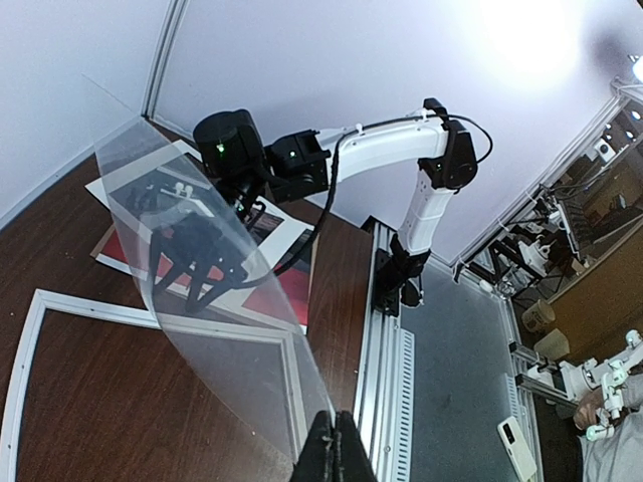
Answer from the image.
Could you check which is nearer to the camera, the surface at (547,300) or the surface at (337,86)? surface at (337,86)
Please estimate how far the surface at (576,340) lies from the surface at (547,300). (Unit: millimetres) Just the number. 532
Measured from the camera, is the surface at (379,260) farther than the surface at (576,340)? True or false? False.
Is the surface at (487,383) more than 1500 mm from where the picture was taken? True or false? False.
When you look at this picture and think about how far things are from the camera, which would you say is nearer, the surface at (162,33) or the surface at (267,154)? surface at (267,154)
